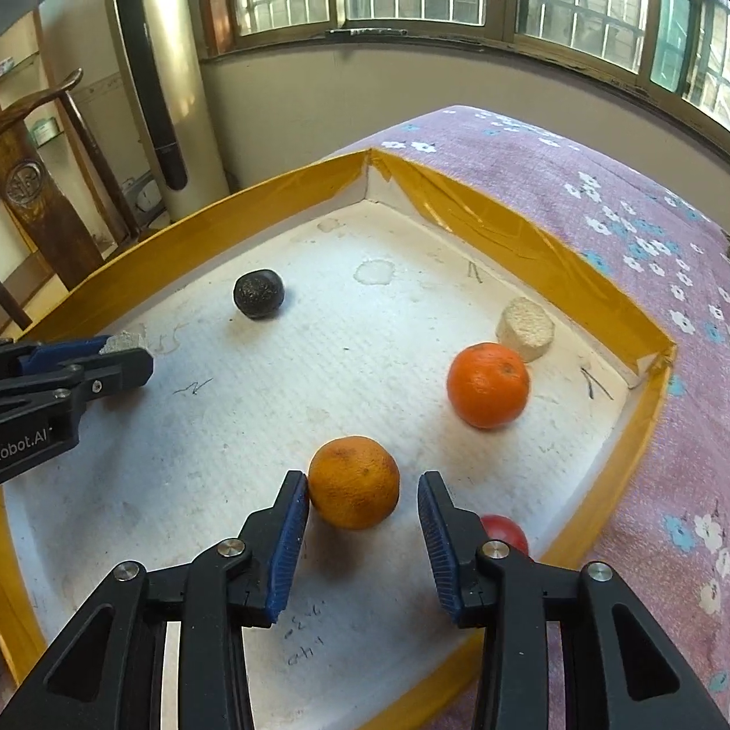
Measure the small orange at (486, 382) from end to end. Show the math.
Actual span: about 3.4 cm
Edge pixels: (474, 344), (501, 425)
Apparent span = sqrt((501 - 474)^2 + (425 - 344)^2) = 85 px
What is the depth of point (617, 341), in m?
0.15
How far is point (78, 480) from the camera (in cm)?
13.2
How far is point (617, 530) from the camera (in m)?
0.12
